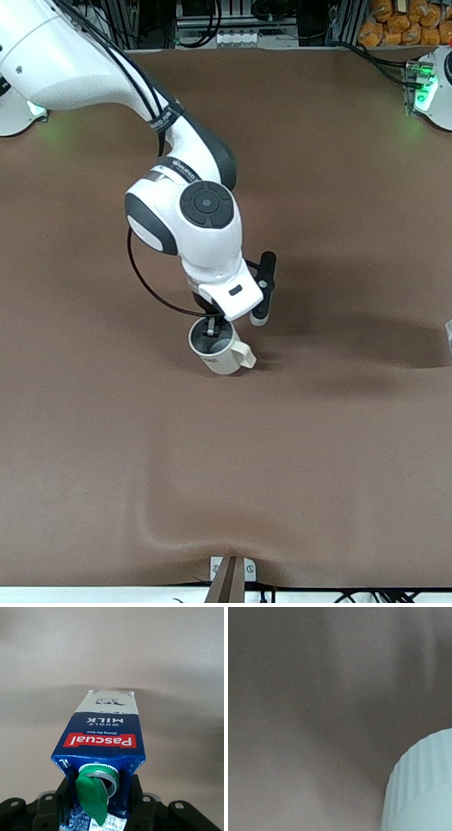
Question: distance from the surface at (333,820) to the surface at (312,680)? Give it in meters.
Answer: 0.080

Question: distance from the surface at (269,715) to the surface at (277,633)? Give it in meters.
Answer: 0.045

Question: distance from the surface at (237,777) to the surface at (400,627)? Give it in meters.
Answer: 0.124

